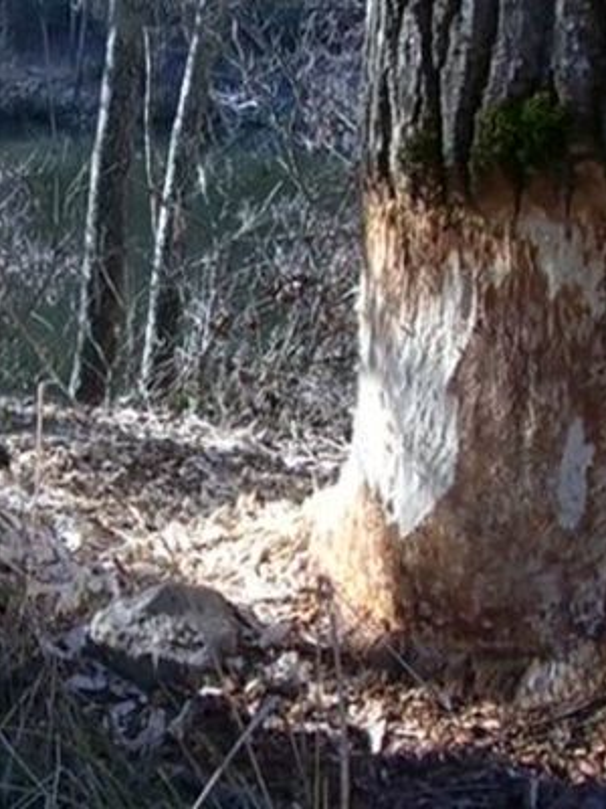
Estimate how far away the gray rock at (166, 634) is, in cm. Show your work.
Edges: (85, 627), (244, 639)
Real size ≈ 26.3 cm
Size in pixels = √((244 − 85)² + (639 − 627)²) = 159 px
Focal length ≈ 1950 px
Distance from the camera = focal length × real size / size in pixels = 1950 × 26.3 / 159 = 322.5 cm
